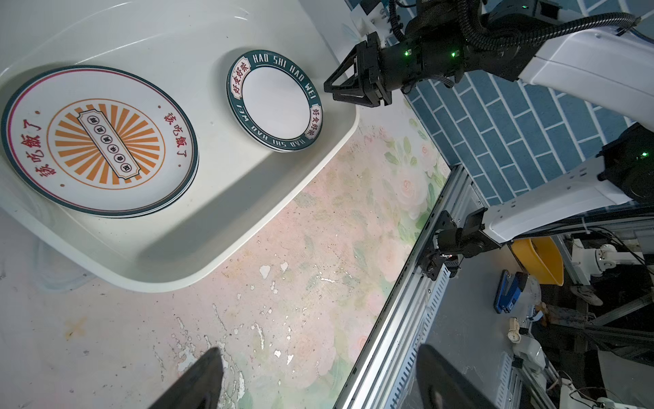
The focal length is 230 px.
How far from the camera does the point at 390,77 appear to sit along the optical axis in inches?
13.22

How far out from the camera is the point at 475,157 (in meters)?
0.73

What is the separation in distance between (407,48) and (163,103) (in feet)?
1.13

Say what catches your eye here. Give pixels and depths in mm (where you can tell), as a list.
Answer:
- orange sunburst plate [99, 140]: 283 mm
- teal lettered-band plate [274, 101]

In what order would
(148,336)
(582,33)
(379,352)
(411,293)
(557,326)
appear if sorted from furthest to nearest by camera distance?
(557,326)
(411,293)
(379,352)
(148,336)
(582,33)

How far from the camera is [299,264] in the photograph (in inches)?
16.52

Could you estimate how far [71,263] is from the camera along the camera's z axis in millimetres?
274

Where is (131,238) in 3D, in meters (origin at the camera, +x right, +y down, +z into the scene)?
(-0.246, 0.017, 0.302)

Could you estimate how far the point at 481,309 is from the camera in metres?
0.68

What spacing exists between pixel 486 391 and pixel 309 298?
599mm

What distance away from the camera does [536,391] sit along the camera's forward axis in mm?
714

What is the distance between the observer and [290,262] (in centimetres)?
41.1

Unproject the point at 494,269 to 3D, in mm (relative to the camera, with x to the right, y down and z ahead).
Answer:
(583, 140, 755)

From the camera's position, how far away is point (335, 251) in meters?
0.46

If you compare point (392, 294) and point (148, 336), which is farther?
point (392, 294)

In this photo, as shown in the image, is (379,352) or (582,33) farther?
(379,352)

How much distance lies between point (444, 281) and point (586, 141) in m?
0.46

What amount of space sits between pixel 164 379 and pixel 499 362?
85.6 centimetres
